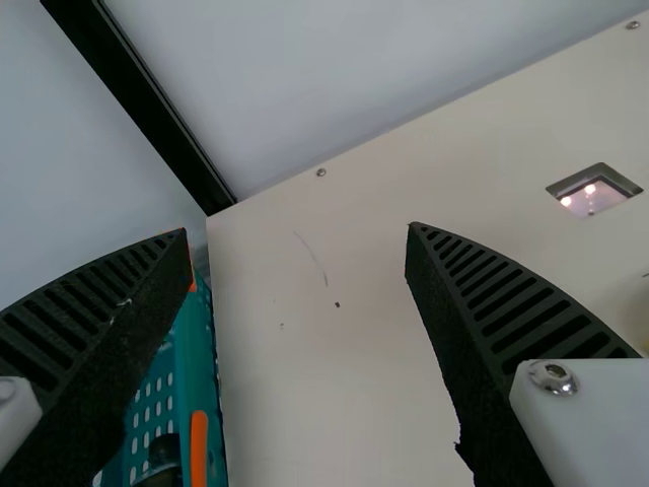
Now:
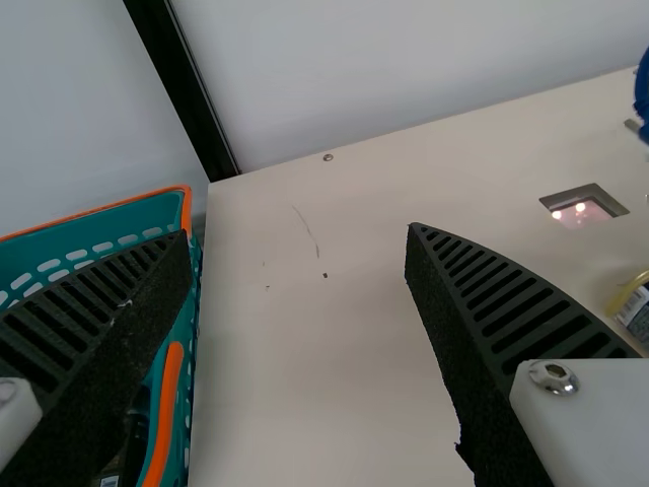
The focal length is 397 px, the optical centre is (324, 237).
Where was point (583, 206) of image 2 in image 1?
[593, 188]
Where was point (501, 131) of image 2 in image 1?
[495, 115]
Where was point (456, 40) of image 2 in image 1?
[433, 26]
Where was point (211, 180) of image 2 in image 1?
[207, 213]
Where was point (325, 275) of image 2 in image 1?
[337, 304]
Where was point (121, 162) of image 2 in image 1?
[115, 211]
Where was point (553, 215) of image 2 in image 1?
[561, 203]
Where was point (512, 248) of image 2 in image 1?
[524, 247]
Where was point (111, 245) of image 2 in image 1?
hidden
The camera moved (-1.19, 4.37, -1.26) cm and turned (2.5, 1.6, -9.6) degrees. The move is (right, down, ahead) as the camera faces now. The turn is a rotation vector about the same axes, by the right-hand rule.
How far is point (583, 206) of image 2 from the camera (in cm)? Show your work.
Same point in image 1: (593, 188)
Lens distortion: small
With the camera's turn undone = (593, 188) rotated by (-2.5, -1.6, 9.6) degrees = (580, 250)
Disparity in y = 250 - 206 = 44 px
Pixels from centre = 250 - 237 = 13 px
Depth = (focal length · move down - pixels from centre · move ahead) / disparity = (397 · 4.37 - 13 · (-1.26)) / 44 = (1734.89 - (-16.38)) / 44 = 1751.27 / 44 = 39.8 cm
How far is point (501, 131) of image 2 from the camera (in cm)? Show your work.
Same point in image 1: (495, 115)
Lens distortion: small
With the camera's turn undone = (495, 115) rotated by (-2.5, -1.6, 9.6) degrees = (496, 163)
Disparity in y = 163 - 131 = 32 px
Pixels from centre = 163 - 237 = -74 px
Depth = (focal length · move down - pixels from centre · move ahead) / disparity = (397 · 4.37 - (-74) · (-1.26)) / 32 = (1734.89 - 93.24) / 32 = 1641.65 / 32 = 51.3 cm
